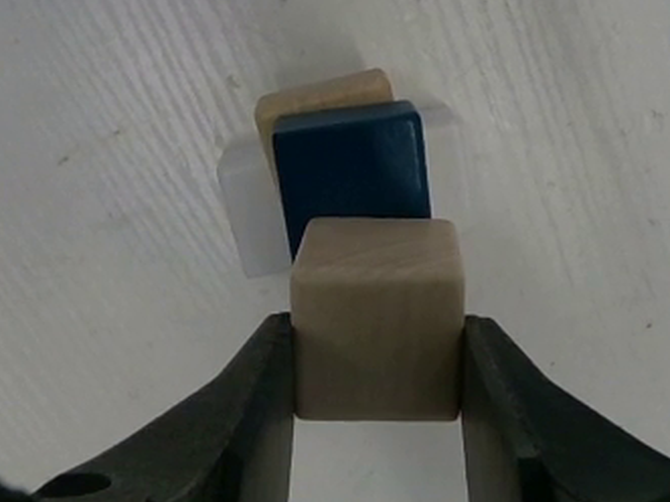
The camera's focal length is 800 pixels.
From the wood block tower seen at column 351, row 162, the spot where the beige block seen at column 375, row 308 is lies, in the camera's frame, 5 mm to the right, 26 mm down and 22 mm back.
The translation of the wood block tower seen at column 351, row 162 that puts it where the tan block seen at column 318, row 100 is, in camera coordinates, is 8 mm to the left, 14 mm up and 15 mm forward.
